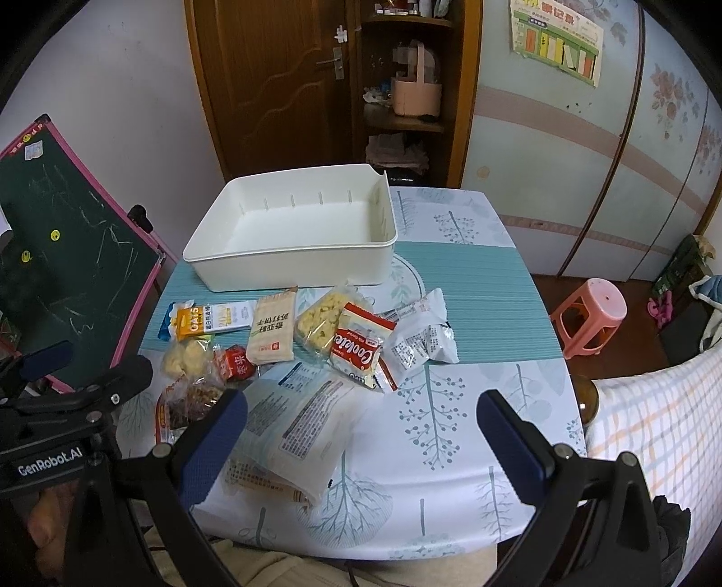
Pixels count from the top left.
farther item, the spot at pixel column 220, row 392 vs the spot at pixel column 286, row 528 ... The spot at pixel column 220, row 392
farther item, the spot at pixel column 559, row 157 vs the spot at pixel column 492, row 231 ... The spot at pixel column 559, row 157
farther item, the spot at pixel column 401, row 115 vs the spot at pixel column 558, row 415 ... The spot at pixel column 401, row 115
